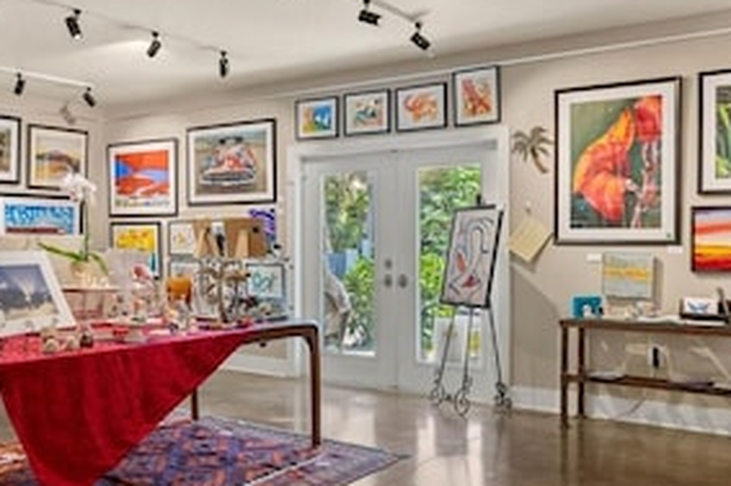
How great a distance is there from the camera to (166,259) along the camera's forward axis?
870 cm

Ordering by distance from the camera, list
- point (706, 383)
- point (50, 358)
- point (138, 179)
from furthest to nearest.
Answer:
point (138, 179)
point (706, 383)
point (50, 358)

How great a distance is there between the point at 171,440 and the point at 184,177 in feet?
13.3

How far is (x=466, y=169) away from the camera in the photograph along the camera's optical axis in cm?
731

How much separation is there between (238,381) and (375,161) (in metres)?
2.45

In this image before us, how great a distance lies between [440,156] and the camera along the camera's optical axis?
741cm

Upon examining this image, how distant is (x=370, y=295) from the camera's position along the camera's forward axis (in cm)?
775

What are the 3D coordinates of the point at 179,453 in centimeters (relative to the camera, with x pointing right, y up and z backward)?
(-115, -130, -485)

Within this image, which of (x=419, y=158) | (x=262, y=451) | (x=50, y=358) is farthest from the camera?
(x=419, y=158)

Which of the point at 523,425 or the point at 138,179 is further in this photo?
the point at 138,179

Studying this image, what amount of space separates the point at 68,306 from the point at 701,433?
14.9 feet

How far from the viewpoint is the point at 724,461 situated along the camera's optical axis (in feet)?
17.9

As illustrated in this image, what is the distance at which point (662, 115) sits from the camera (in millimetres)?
6459

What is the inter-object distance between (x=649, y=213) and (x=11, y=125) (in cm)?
606

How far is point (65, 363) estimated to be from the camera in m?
3.27

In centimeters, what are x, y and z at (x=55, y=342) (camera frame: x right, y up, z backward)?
(-144, -47, -355)

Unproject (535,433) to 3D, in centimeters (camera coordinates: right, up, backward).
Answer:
(112, -132, -599)

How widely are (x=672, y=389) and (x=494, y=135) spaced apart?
238 cm

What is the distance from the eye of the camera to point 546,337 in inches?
271

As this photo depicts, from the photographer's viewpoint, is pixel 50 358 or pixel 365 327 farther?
pixel 365 327

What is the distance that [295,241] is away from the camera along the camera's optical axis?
26.3 feet

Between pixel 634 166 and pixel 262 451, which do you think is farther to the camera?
pixel 634 166

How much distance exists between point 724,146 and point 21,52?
17.9 feet
